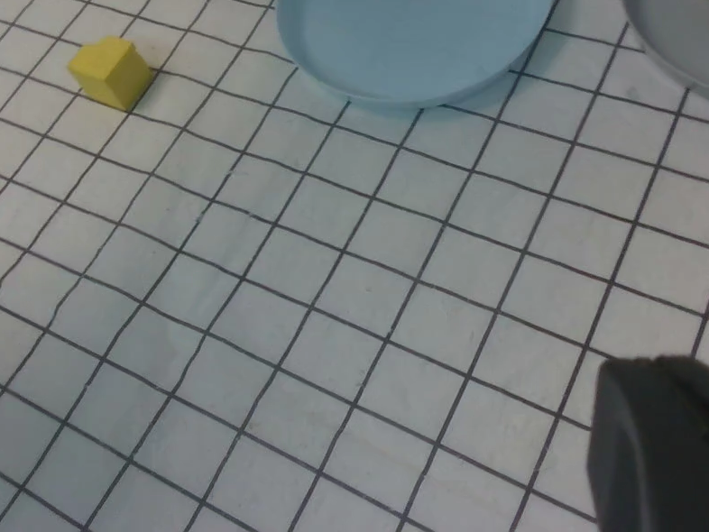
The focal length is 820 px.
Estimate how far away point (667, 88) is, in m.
0.50
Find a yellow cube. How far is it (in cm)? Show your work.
Position in the image: (110, 70)
Edges: (81, 46), (141, 94)
Size in the image = √((141 - 81)² + (94 - 46)²) = 77 px
True size ≈ 5.1 cm
Depth = focal length · true size / size in the image = 820 · 5.1 / 77 = 54.3 cm
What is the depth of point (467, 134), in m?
0.51
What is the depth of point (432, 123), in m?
0.52
